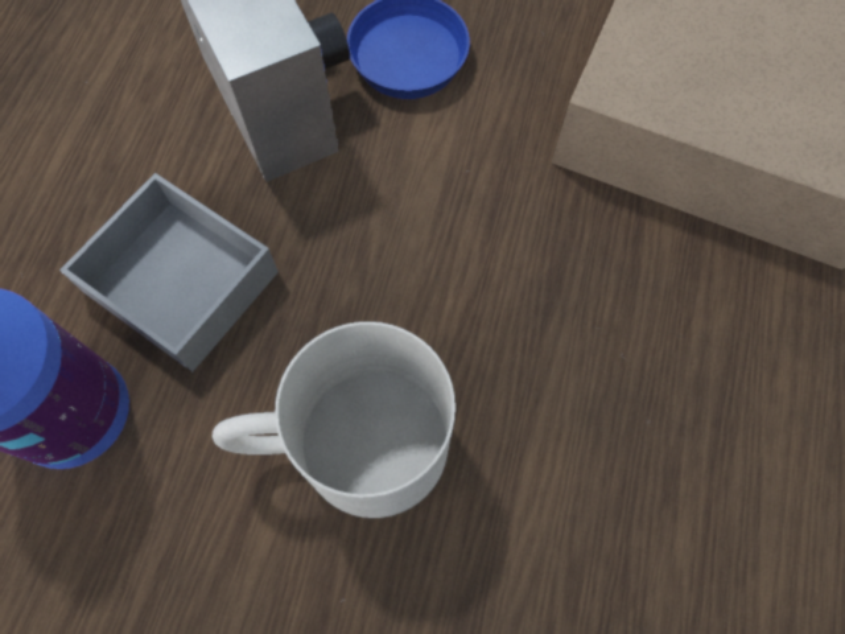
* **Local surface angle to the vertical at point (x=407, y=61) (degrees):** 90
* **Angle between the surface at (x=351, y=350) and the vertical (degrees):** 0
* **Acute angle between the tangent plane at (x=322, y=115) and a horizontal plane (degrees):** 90
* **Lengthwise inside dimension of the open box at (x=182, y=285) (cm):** 8.6
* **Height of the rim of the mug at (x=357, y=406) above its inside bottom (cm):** 8.0
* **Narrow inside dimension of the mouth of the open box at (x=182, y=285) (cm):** 7.6
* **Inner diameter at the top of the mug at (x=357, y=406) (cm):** 8.3
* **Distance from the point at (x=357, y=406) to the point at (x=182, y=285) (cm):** 13.7
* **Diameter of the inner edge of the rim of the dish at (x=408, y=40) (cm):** 8.3
